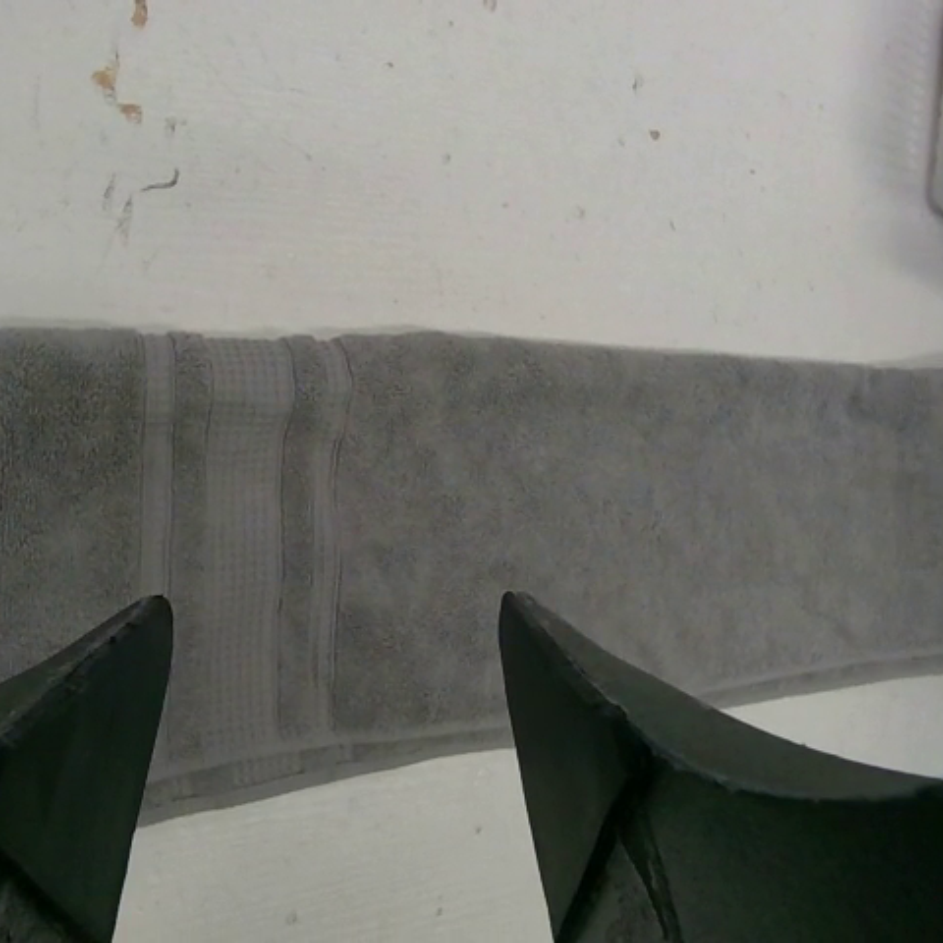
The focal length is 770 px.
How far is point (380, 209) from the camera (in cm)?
32.3
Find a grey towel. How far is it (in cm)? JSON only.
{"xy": [763, 529], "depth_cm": 40.9}
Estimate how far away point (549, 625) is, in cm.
12.0
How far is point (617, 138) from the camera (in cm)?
38.1
